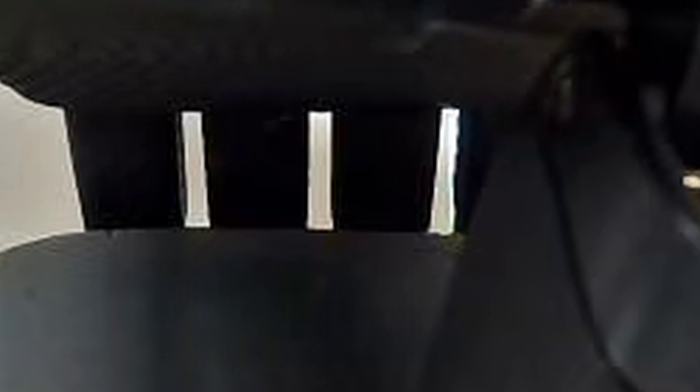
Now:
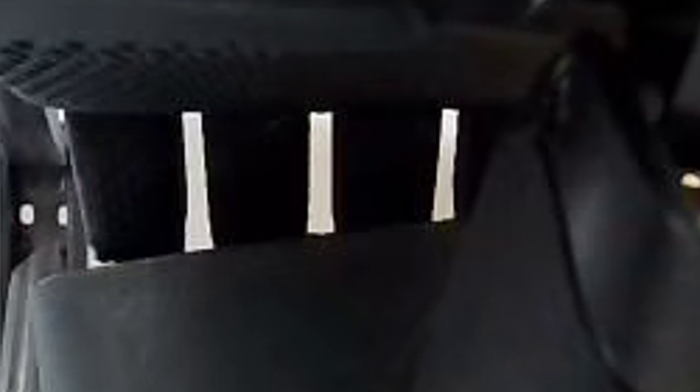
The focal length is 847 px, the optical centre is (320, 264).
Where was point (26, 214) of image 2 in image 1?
out of view
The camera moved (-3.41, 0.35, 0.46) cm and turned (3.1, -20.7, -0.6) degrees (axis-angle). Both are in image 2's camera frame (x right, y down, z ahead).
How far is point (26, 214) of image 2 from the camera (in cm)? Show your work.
In image 1: out of view, so can't triangulate
Depth ≈ 49.4 cm
